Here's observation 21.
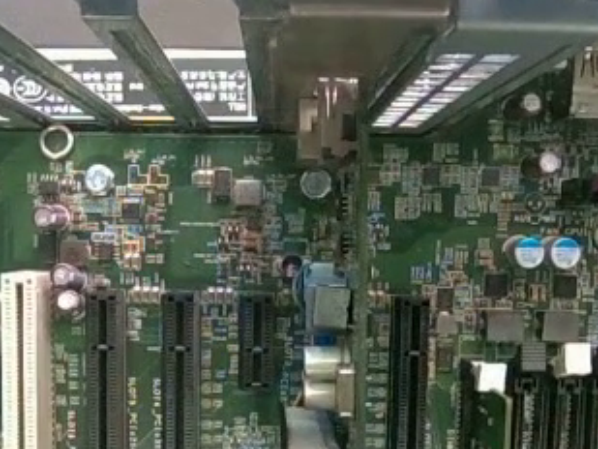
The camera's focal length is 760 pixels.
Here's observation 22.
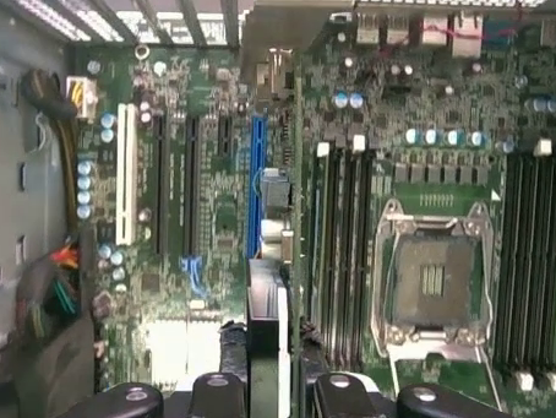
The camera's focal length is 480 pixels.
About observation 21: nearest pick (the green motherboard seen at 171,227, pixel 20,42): pixel 20,42
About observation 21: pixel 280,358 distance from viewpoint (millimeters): 205
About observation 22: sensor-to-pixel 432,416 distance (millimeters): 95
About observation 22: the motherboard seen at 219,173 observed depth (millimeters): 305
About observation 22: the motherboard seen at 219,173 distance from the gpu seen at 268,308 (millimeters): 181
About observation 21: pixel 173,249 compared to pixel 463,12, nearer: pixel 463,12
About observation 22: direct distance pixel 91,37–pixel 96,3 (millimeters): 65
